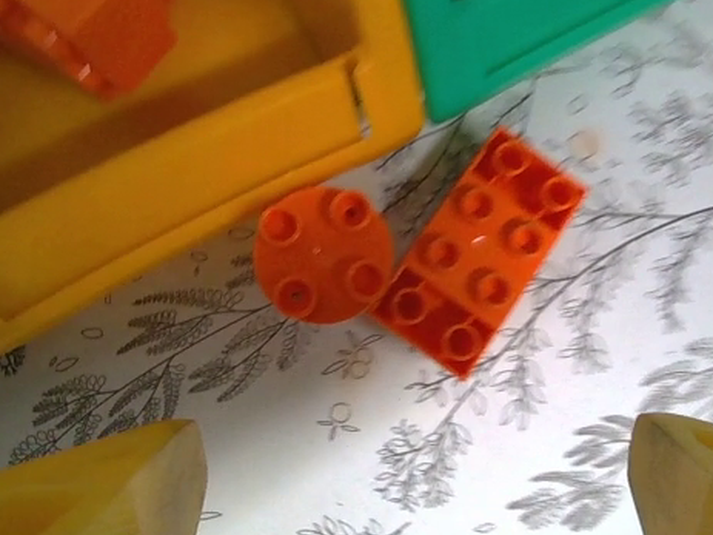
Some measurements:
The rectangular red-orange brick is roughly 3.1 centimetres across.
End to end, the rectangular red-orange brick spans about 6.2 centimetres.
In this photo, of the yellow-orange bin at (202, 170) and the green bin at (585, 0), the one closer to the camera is the yellow-orange bin.
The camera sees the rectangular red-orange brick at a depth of 16.0 centimetres.
